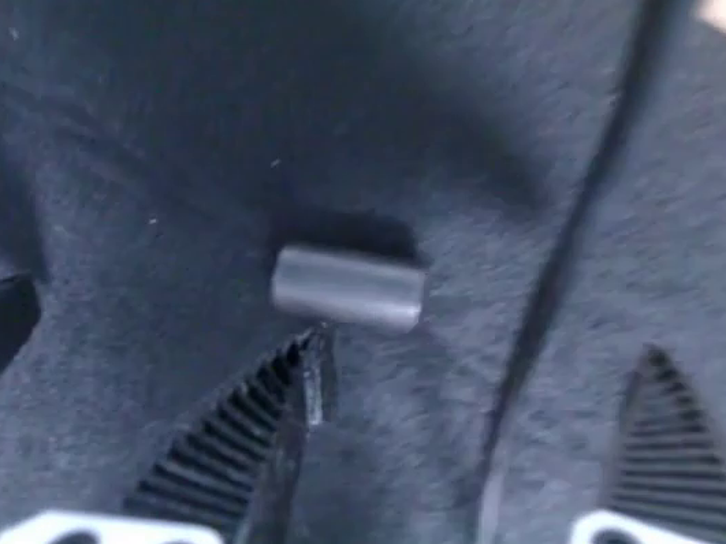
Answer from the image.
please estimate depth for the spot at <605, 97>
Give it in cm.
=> Close to 15.6 cm.
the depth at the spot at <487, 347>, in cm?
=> Approximately 16.8 cm.
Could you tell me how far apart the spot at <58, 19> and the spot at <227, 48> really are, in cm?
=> It's about 4.7 cm.
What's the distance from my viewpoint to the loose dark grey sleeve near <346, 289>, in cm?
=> 15.6 cm from the camera.
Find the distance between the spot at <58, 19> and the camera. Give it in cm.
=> Roughly 16.7 cm.
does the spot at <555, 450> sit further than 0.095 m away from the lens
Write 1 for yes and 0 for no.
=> 1
